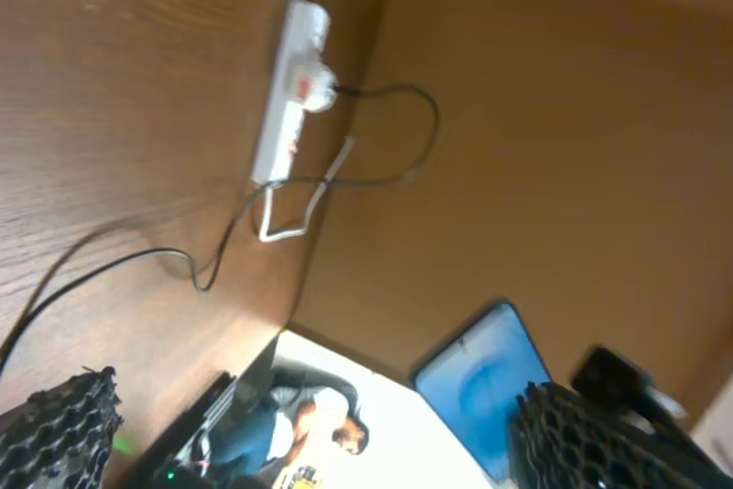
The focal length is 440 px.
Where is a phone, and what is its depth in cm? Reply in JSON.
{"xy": [470, 381], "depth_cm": 27.3}
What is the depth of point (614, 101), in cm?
73.0
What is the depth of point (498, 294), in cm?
87.3
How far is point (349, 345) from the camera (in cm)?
101.8
